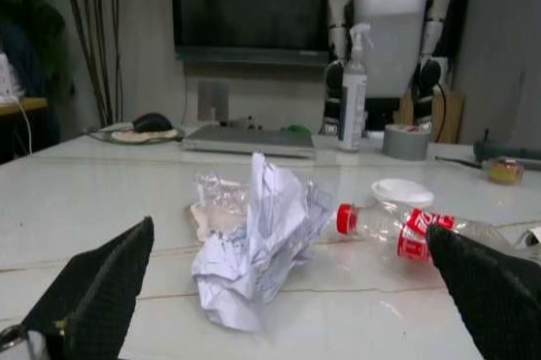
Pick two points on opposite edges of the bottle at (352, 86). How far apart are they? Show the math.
True size ~ 5.4 cm
Opposite edges: (343, 86), (366, 88)
Apparent size = sqrt((366 - 343)**2 + (88 - 86)**2) = 23 px
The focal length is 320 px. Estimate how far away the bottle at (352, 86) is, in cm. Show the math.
Depth = focal length * true size / apparent size = 320 * 5.4 / 23 = 75.1 cm
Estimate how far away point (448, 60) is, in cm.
212.0
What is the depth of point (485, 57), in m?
1.719
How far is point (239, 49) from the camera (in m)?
2.353
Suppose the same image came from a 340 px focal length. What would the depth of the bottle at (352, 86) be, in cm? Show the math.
Depth = focal length * true size / apparent size = 340 * 5.4 / 23 = 79.8 cm
